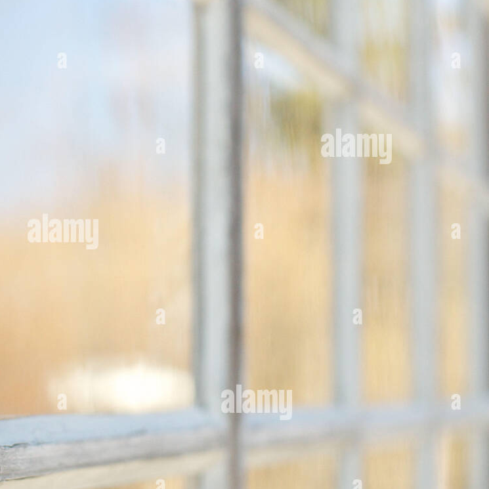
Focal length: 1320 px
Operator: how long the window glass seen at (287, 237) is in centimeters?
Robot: Around 38 centimetres, longest side.
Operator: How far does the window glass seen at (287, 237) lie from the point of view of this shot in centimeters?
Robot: The window glass seen at (287, 237) sits about 143 centimetres away.
